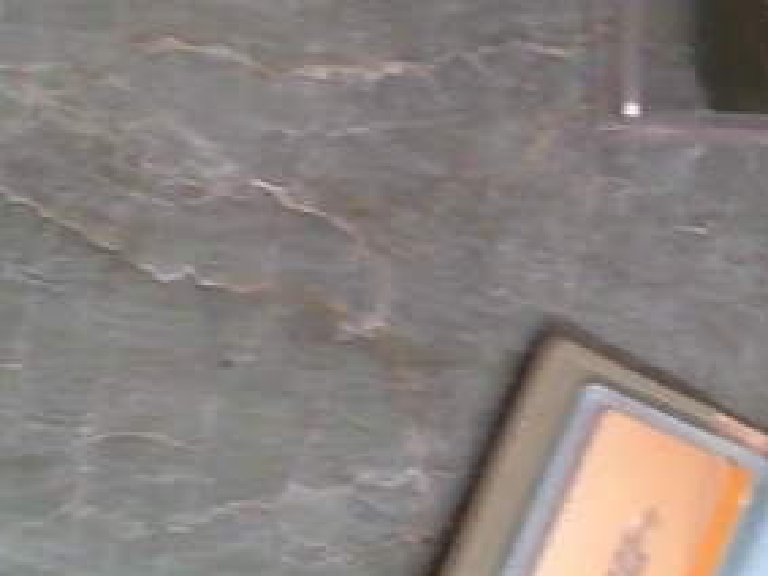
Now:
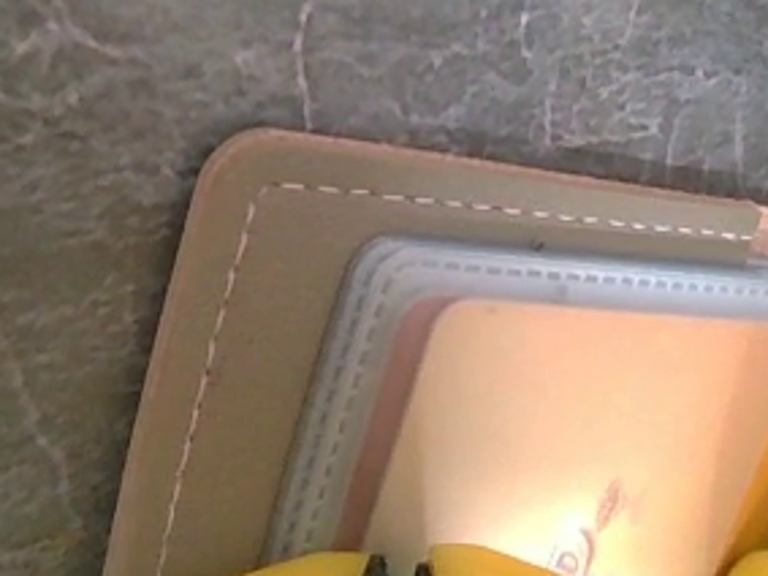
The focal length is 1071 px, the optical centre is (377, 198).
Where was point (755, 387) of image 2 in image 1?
[708, 481]
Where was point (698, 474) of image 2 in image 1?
[684, 516]
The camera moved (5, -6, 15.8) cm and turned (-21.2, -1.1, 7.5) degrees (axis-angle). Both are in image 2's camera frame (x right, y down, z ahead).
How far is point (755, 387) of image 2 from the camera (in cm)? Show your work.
Same point in image 1: (708, 481)
Lens distortion: small
Without the rotation = (708, 481) rotated by (21.2, 1.1, -7.5) degrees = (732, 33)
Shift in y = 33 - 387 = -354 px
Pixels from centre = 33 - 198 = -165 px
Depth = (focal length · move down - pixels from centre · move ahead) / shift = (1071 · (-6) - (-165) · 15.8) / (-354) = (-6426 - (-2607)) / (-354) = -3819 / (-354) = 10.8 cm
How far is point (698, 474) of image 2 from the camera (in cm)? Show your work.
Same point in image 1: (684, 516)
Lens distortion: small
Without the rotation = (684, 516) rotated by (21.2, 1.1, -7.5) degrees = (709, 70)
Shift in y = 70 - 474 = -404 px
Pixels from centre = 70 - 198 = -128 px
Depth = (focal length · move down - pixels from centre · move ahead) / shift = (1071 · (-6) - (-128) · 15.8) / (-404) = (-6426 - (-2022.4)) / (-404) = -4403.6 / (-404) = 10.9 cm
